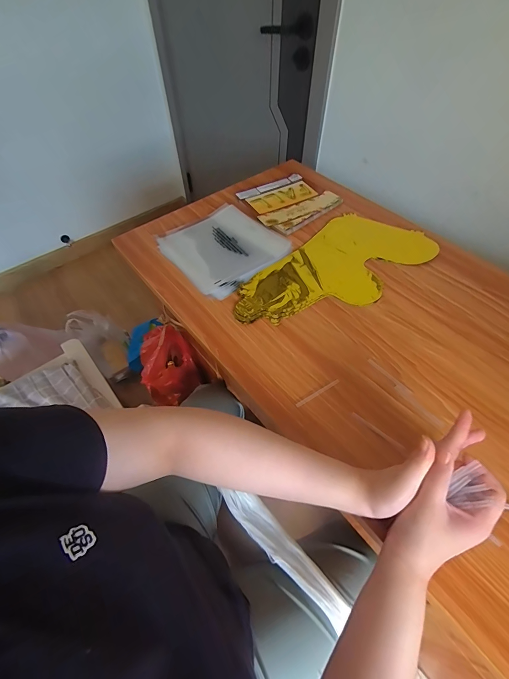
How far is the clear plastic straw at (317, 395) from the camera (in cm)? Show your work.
Opposite edges: (296, 406), (339, 380)
Actual size ≈ 7.6 cm
Apparent size = √((339 - 296)² + (406 - 380)²) = 50 px
Focal length ≈ 310 px
Depth = focal length × actual size / apparent size = 310 × 7.6 / 50 = 47.1 cm
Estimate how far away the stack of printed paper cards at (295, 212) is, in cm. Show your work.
Opposite edges: (267, 227), (342, 199)
Actual size ≈ 18.6 cm
Apparent size = √((342 - 267)² + (227 - 199)²) = 80 px
Depth = focal length × actual size / apparent size = 310 × 18.6 / 80 = 72.1 cm
